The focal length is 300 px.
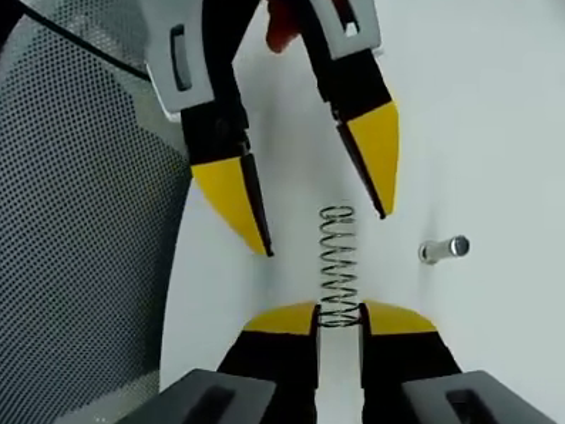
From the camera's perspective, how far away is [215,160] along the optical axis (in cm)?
11.2

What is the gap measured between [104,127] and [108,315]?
148mm

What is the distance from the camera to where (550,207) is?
17.9 centimetres

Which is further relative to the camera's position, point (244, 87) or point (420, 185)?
point (244, 87)

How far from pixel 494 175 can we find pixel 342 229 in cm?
13.0

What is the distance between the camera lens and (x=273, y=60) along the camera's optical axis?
0.25 m

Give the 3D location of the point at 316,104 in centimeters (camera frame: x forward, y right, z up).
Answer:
(23.2, 2.6, 8.7)

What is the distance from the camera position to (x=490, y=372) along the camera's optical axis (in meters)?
0.16

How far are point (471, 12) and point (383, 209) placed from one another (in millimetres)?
292

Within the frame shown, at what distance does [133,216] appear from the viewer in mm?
231

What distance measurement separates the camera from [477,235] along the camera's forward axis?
0.619 ft

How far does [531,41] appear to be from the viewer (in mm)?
210

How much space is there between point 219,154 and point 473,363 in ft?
0.71

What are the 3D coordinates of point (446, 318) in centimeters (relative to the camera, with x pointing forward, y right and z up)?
(18.1, 11.1, -7.9)

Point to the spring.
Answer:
(338,249)

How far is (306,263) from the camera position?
0.21m

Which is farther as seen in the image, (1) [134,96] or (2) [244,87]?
(2) [244,87]

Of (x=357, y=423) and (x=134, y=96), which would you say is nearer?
(x=357, y=423)

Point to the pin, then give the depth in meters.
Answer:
(443,252), 0.151 meters
